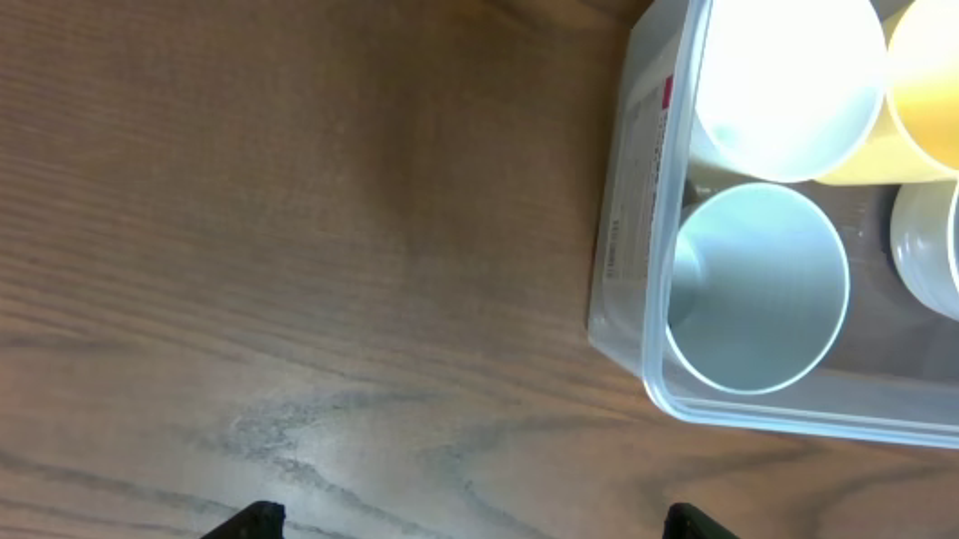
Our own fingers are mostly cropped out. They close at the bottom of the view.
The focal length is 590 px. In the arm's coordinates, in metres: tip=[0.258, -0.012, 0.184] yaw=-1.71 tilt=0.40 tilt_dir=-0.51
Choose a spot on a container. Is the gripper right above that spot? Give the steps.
Container: at (920, 382)
Spot straight below the gripper: (401, 359)
Offset right in the image ≈ 0.290 m
Offset up in the image ≈ -0.016 m
Image right, in the arm's axes = (cos(yaw), sin(yaw)) = (cos(-1.71), sin(-1.71)) = (-0.139, -0.990)
Image up, in the arm's axes = (-sin(yaw), cos(yaw)) = (0.990, -0.139)
Move = offset right × image right + offset up × image up = 0.290 × (-0.139, -0.990) + (-0.016) × (0.990, -0.139) = (-0.056, -0.285) m
New position = tip + move = (0.258, -0.012) + (-0.056, -0.285) = (0.202, -0.297) m
Distance to move = √((-0.056)² + (-0.285)²) = 0.290 m
Lined up (within 0.02 m)? 0.290 ≥ 0.02, so no
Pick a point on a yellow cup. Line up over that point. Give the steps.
Yellow cup: at (956, 129)
Spot straight below the gripper: (401, 359)
Offset right in the image ≈ 0.220 m
Offset up in the image ≈ 0.103 m
Image right, in the arm's axes = (cos(yaw), sin(yaw)) = (cos(-1.71), sin(-1.71)) = (-0.139, -0.990)
Image up, in the arm's axes = (-sin(yaw), cos(yaw)) = (0.990, -0.139)
Move = offset right × image right + offset up × image up = 0.220 × (-0.139, -0.990) + 0.103 × (0.990, -0.139) = (0.071, -0.232) m
New position = tip + move = (0.258, -0.012) + (0.071, -0.232) = (0.329, -0.244) m
Distance to move = √(0.071² + (-0.232)²) = 0.243 m
Lined up before moving (within 0.02 m)? 0.243 ≥ 0.02, so no
